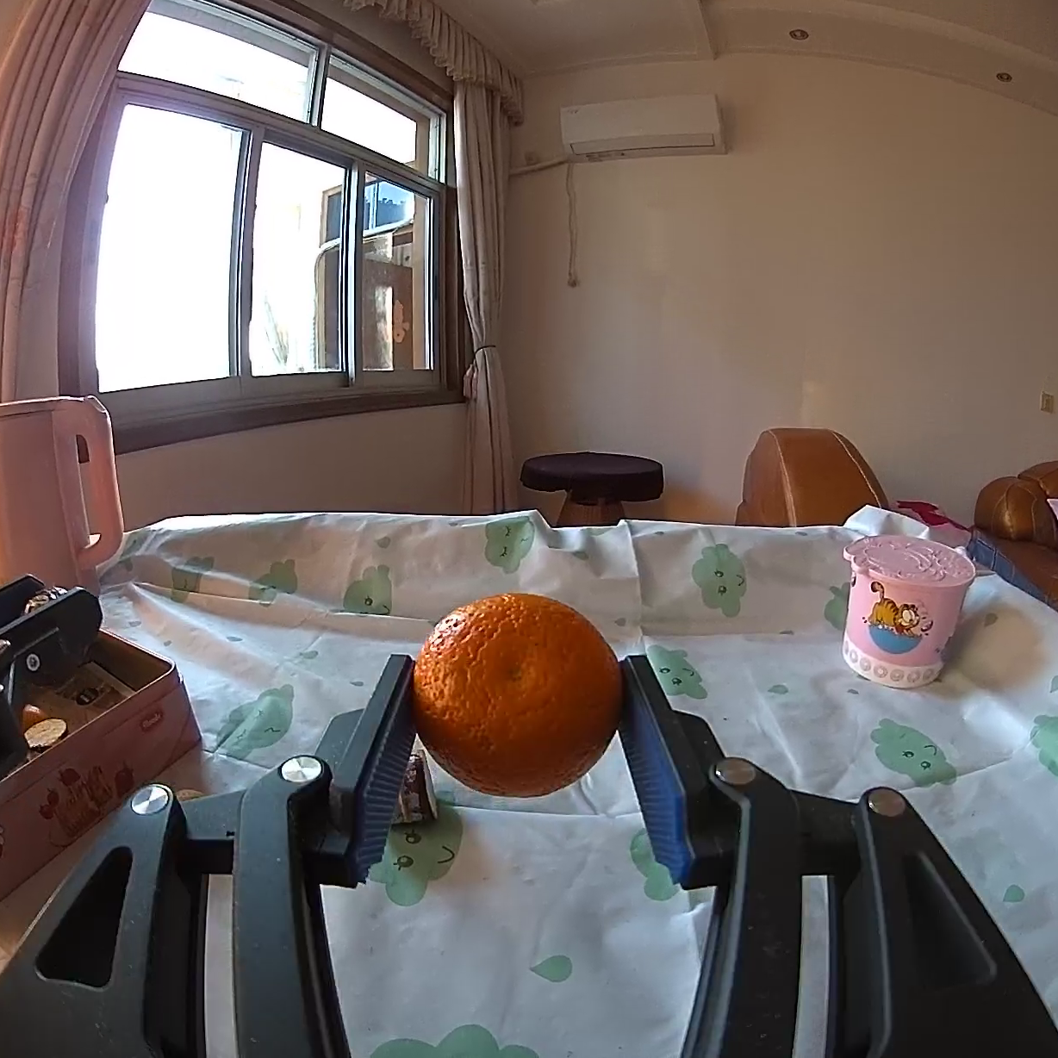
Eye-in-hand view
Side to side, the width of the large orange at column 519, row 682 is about 4.3cm.
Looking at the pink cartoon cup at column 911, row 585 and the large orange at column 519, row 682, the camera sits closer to the large orange.
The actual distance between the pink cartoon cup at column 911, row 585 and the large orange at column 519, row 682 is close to 30.0cm.
